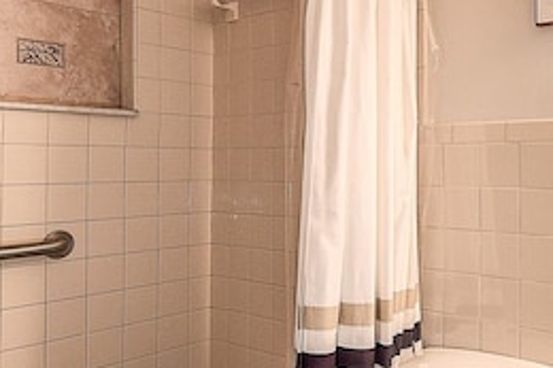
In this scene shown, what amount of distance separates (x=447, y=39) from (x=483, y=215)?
478mm

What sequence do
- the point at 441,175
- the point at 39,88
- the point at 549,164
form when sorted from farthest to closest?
the point at 39,88, the point at 441,175, the point at 549,164

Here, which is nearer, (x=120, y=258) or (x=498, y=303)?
(x=498, y=303)

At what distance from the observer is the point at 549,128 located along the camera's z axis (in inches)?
51.8

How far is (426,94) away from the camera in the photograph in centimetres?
158

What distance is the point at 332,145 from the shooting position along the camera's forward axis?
1.36m

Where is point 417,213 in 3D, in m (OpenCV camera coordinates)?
(0.38, 0.08, 1.58)

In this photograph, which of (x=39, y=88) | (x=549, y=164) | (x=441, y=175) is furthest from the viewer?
(x=39, y=88)

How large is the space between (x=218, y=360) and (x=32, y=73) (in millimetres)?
1117

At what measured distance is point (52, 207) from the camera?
2017 millimetres

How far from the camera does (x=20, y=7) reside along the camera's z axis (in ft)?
6.49

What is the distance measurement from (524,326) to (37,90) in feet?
5.02

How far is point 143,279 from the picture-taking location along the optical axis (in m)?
2.20

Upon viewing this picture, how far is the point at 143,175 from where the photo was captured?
2.19 m

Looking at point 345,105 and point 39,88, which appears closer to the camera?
point 345,105

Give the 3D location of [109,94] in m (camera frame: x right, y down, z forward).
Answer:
(-0.50, -0.29, 2.16)

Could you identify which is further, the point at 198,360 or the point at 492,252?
the point at 198,360

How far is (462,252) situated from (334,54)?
23.3 inches

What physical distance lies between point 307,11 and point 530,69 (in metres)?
0.55

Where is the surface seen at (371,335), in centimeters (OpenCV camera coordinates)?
(22, 34, 138)

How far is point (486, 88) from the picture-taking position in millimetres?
1463

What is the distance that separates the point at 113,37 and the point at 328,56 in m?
1.02

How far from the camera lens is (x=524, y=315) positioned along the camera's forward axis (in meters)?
1.37
